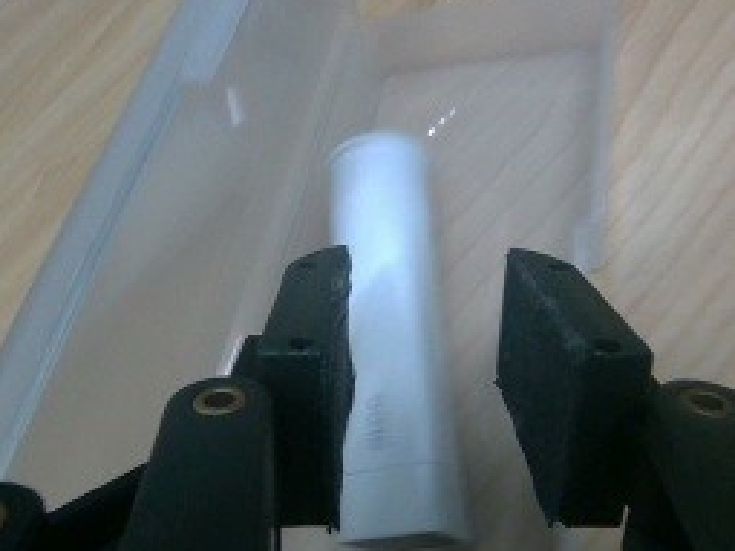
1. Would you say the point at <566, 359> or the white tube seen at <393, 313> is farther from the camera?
white tube seen at <393, 313>
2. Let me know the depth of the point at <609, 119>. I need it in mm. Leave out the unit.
159
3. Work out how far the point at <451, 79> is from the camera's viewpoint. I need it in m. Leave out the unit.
0.187
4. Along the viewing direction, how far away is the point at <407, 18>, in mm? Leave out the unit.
202
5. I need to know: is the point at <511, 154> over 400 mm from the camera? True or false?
false
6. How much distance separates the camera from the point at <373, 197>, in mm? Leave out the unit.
153
